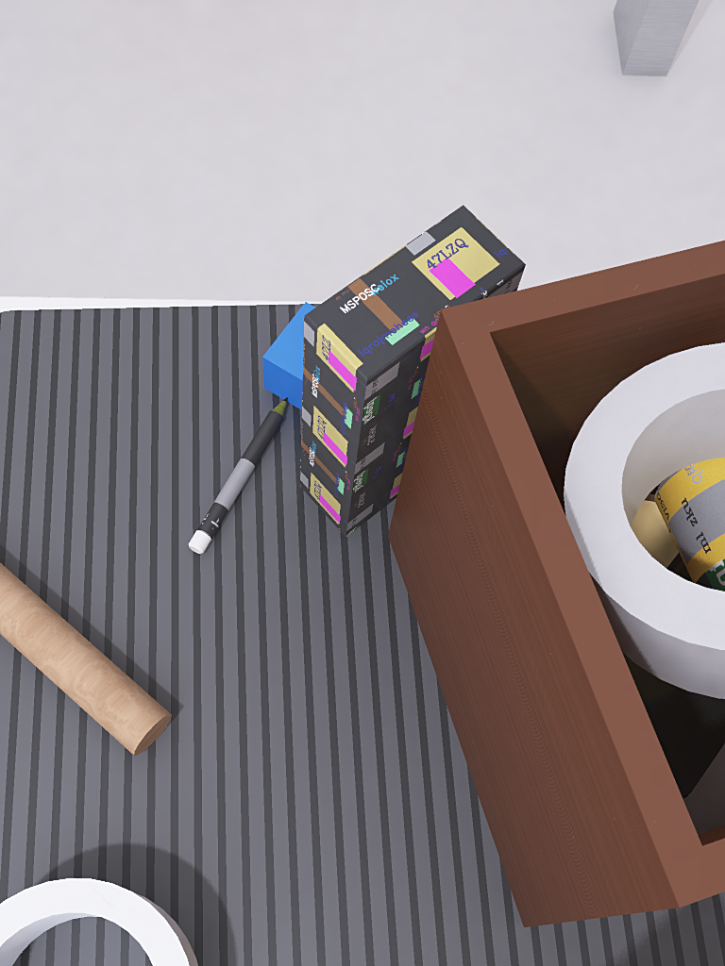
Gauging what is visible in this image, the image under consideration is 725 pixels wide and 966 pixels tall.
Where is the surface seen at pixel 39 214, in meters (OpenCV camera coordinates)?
(-0.468, -0.389, 1.599)

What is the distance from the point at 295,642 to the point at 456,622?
108 mm

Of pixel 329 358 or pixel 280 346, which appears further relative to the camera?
pixel 280 346

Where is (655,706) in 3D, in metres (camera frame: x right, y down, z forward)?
(0.122, 0.093, 0.461)

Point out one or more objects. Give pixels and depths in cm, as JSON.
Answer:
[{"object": "box", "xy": [385, 361], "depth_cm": 42.2}]

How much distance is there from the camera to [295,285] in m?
1.578

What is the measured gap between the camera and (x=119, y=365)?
0.608 m

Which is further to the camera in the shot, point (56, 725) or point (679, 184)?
point (679, 184)

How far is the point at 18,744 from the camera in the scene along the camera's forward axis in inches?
20.65

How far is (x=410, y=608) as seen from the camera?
1.847ft

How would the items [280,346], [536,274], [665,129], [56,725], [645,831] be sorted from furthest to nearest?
[665,129] > [536,274] > [280,346] > [56,725] > [645,831]

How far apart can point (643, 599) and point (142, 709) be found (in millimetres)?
258

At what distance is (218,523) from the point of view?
1.863 ft

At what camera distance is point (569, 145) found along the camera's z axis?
1.709 meters

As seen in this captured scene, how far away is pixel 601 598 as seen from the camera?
0.366 m

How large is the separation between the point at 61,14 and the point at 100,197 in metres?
0.364

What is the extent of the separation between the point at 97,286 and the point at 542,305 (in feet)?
4.180

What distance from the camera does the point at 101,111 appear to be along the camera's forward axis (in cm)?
167.9
